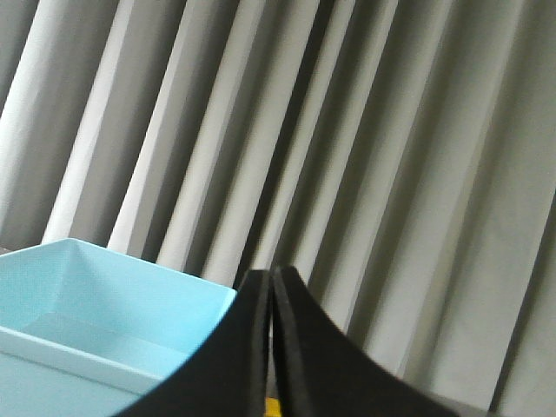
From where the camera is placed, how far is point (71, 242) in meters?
0.562

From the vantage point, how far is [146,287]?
574 mm

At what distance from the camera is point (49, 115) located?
77.5 centimetres

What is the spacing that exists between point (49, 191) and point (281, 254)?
1.470ft

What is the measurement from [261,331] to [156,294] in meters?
0.529

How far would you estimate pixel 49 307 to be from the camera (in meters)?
0.554

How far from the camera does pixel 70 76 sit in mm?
786

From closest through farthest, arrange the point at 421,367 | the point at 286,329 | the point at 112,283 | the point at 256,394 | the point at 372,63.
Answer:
the point at 256,394 < the point at 286,329 < the point at 112,283 < the point at 372,63 < the point at 421,367

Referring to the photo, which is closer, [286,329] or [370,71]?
[286,329]

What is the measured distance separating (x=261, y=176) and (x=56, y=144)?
384 mm

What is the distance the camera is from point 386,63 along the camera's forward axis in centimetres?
79.6

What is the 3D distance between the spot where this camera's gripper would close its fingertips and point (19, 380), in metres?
0.236

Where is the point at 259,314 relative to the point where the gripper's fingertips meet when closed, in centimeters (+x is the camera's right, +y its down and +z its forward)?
(-0.4, -0.8, -2.7)

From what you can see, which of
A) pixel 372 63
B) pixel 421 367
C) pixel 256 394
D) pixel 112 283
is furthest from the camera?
pixel 421 367

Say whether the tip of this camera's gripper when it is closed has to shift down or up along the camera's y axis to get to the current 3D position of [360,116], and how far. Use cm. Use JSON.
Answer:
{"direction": "up", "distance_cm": 16.7}

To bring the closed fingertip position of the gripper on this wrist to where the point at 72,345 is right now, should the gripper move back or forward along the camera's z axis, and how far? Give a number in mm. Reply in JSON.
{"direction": "forward", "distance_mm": 386}

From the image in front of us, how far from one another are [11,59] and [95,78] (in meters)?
0.164

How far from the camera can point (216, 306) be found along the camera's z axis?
58.5 centimetres

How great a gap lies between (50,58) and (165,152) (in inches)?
9.94

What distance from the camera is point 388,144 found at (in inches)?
30.67

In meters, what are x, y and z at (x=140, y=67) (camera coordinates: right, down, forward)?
(-0.247, -0.222, 0.771)

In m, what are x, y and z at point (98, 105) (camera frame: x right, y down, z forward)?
(-0.311, -0.148, 0.747)

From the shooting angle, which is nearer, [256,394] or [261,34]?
[256,394]

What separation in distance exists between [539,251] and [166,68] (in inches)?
30.02

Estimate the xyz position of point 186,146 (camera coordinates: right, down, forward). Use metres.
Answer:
(-0.172, -0.084, 0.802)

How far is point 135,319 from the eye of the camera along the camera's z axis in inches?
22.54
